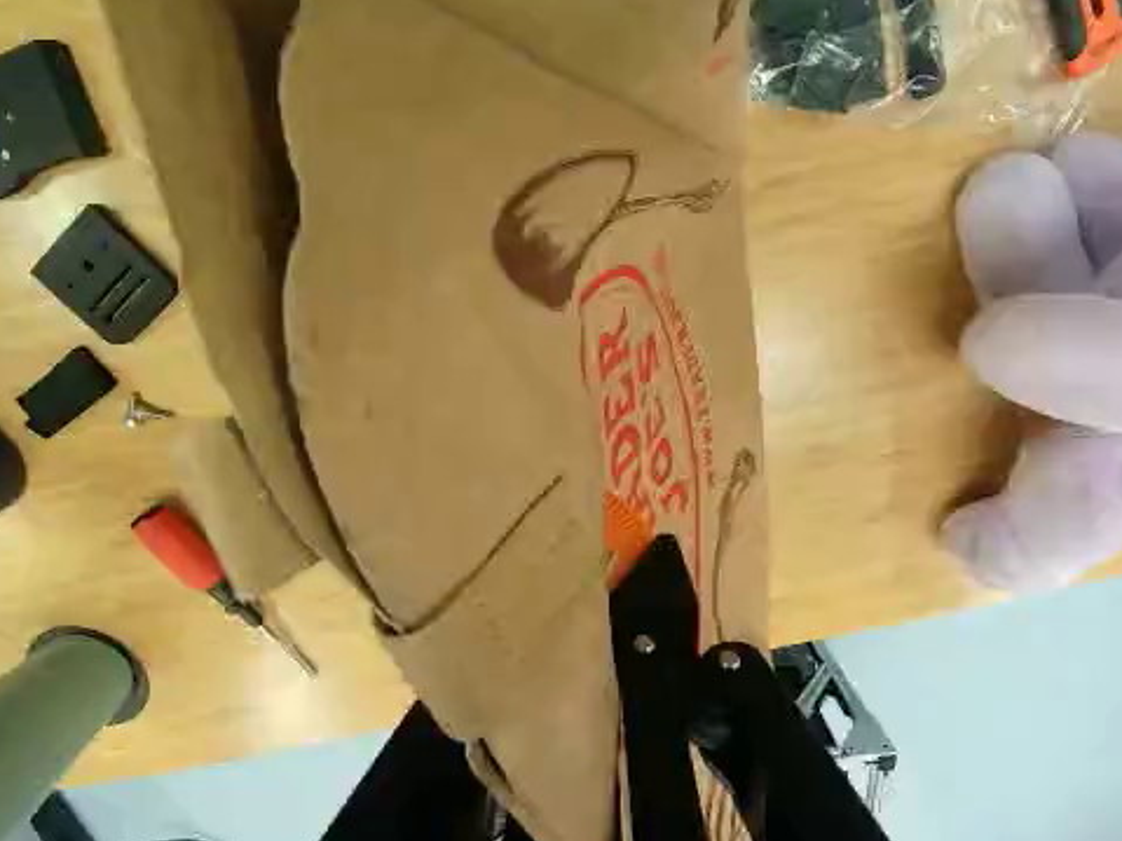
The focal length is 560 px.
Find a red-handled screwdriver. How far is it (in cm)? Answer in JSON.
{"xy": [162, 528], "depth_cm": 36.6}
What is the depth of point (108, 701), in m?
0.398
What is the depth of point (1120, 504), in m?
0.314
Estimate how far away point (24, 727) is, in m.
0.333
